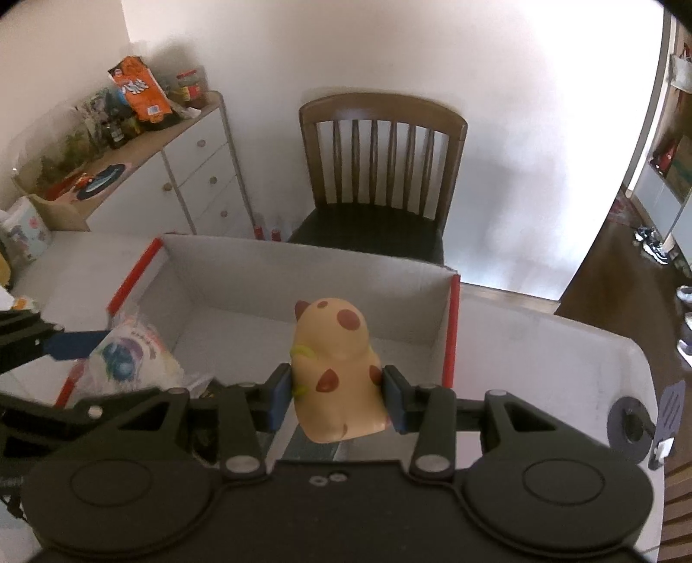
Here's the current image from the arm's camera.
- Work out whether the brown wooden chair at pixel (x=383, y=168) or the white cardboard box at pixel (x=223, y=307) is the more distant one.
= brown wooden chair
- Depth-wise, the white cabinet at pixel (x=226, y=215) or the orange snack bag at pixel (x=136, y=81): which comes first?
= orange snack bag
